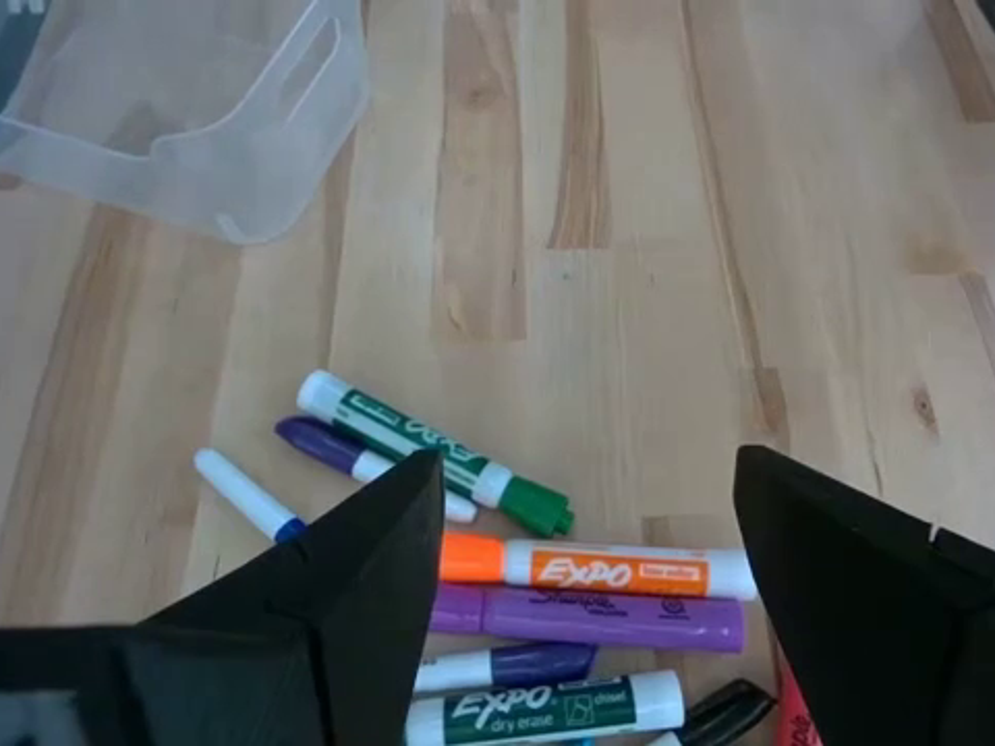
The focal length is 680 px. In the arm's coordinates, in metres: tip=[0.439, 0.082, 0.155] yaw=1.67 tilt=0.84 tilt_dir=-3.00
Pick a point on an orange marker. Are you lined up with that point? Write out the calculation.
Orange marker: pixel (595, 568)
Where the gripper would land if lowered straight down: (587, 608)
Offset right in the image ≈ 0.003 m
Offset up in the image ≈ 0.014 m
Image right, in the arm's axes = (cos(yaw), sin(yaw)) = (cos(1.67), sin(1.67)) = (-0.099, 0.995)
Image up, in the arm's axes = (-sin(yaw), cos(yaw)) = (-0.995, -0.099)
Move = offset right × image right + offset up × image up = 0.003 × (-0.099, 0.995) + 0.014 × (-0.995, -0.099) = (-0.014, 0.002) m
New position = tip + move = (0.439, 0.082) + (-0.014, 0.002) = (0.425, 0.084) m
Length of the move = √((-0.014)² + 0.002²) = 0.014 m
Lined up (within 0.02 m)? 0.014 < 0.02, so yes
